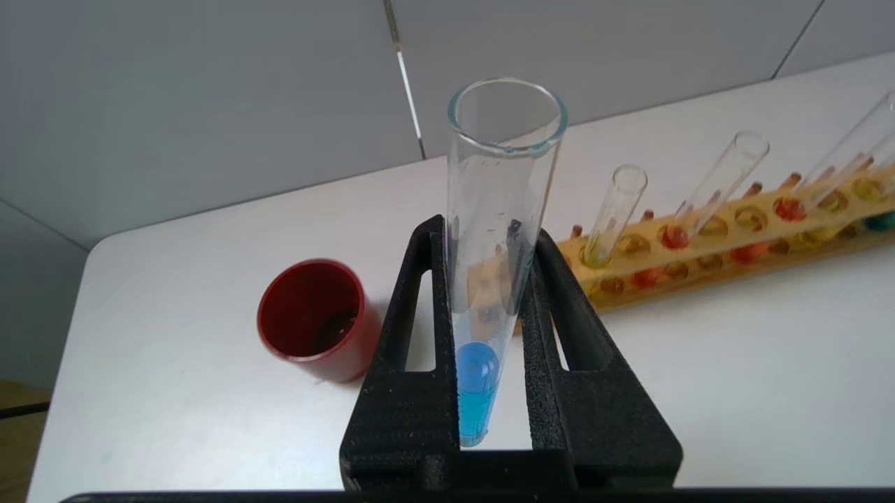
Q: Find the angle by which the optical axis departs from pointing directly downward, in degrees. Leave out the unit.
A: 30
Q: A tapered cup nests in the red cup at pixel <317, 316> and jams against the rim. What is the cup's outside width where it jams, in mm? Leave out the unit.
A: 75
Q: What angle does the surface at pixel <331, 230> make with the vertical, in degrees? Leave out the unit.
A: 90
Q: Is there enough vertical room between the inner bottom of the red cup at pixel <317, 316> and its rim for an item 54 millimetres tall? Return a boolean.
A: true
